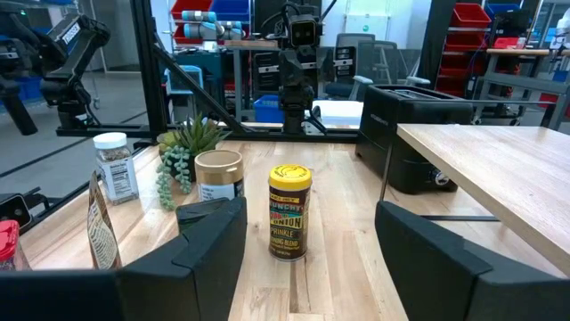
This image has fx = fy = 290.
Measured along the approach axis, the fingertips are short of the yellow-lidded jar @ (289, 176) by 19 cm.
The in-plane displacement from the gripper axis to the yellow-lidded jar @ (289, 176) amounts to 1 cm to the left and 7 cm down.
